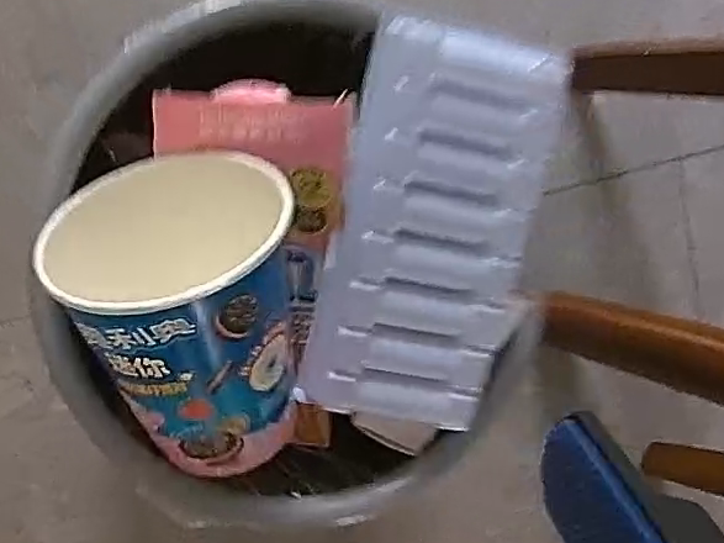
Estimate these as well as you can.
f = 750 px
**Question:** Turning the camera which way, left or right, would fail to move the grey round trash bin at pixel [82, 111] toward the centre of the frame?
**Answer:** right

**Question:** If this photo were mirrored left to right, would the blue Oreo paper cup end up on the left half?
**Answer:** no

